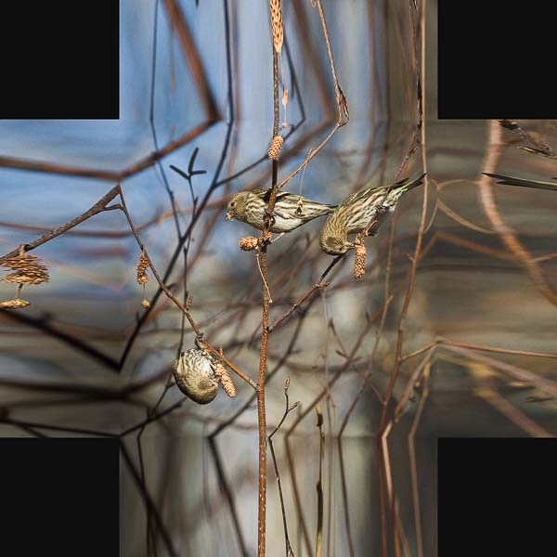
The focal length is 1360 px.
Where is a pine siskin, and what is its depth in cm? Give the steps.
Location: (281, 213)
Opposite edges: (228, 207), (331, 212)
Apparent size = sqrt((331 - 228)^2 + (212 - 207)^2) = 103 px
Real size ≈ 11.9 cm
Depth = focal length * real size / apparent size = 1360 * 11.9 / 103 = 157.1 cm
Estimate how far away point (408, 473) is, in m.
1.745
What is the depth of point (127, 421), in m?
1.763
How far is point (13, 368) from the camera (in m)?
1.767
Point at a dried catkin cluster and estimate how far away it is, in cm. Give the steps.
Location: (359, 260)
Opposite edges: (358, 278), (360, 241)
Apparent size = sqrt((360 - 358)^2 + (278 - 241)^2) = 37 px
Real size ≈ 4.0 cm
Depth = focal length * real size / apparent size = 1360 * 4.0 / 37 = 147.0 cm
